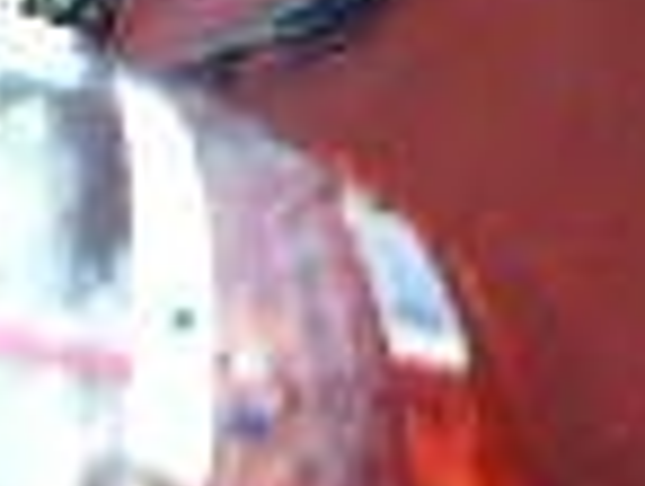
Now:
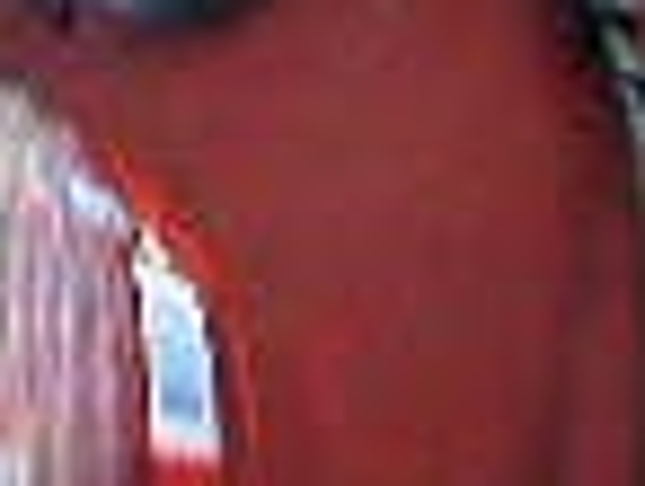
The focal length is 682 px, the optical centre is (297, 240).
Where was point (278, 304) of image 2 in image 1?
[496, 234]
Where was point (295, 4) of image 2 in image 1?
out of view
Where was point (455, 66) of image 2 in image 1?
out of view
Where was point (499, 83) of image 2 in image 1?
out of view
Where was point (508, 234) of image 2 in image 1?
out of view
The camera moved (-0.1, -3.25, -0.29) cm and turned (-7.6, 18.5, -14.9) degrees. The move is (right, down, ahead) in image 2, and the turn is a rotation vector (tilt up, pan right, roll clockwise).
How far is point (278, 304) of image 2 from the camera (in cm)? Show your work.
In image 1: (496, 234)
Lens distortion: small
Without the rotation = (496, 234) rotated by (7.6, -18.5, 14.9) degrees = (280, 167)
Disparity in y = 167 − 304 = -137 px
Pixels from centre = 167 − 240 = -73 px
Depth = (focal length × move down − pixels from centre × move ahead) ÷ disparity = (682 × (-3.25) − (-73) × (-0.29)) ÷ (-137) = (-2216.5 − 21.17) ÷ (-137) = -2237.67 ÷ (-137) = 16.3 cm
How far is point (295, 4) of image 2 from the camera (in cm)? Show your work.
In image 1: out of view, so can't triangulate
Estimated depth ≈ 19.2 cm
